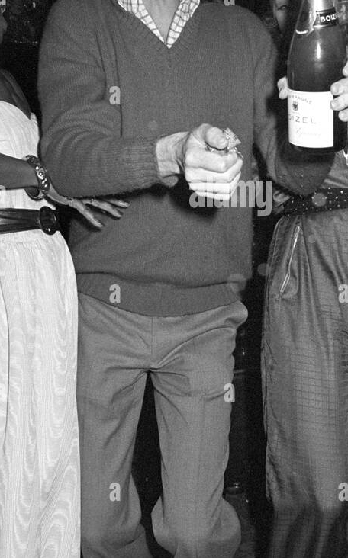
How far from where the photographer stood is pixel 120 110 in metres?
1.57

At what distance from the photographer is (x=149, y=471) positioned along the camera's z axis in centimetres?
243

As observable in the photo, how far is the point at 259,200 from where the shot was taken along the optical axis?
1882 millimetres

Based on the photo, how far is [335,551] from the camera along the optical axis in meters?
1.71

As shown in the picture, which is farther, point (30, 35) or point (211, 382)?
point (30, 35)

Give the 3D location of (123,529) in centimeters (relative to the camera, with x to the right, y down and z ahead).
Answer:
(-10, 50, 171)

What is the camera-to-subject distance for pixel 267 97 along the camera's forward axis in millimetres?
1683

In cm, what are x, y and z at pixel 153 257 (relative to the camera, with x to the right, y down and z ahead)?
(-4, -4, 158)

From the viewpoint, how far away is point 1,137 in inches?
66.9

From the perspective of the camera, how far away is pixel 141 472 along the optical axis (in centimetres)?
243

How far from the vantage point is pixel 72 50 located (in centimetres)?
157

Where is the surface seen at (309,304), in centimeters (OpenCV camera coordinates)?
(28, 5, 168)

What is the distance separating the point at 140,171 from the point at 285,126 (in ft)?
1.43

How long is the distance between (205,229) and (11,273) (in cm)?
39

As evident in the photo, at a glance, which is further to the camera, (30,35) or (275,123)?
(30,35)

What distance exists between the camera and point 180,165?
134 centimetres

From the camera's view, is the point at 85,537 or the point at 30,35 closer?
the point at 85,537

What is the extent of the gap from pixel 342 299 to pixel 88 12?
76cm

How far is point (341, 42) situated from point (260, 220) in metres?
1.14

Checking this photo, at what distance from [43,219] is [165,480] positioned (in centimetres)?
57

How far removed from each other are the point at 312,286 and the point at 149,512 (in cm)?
114
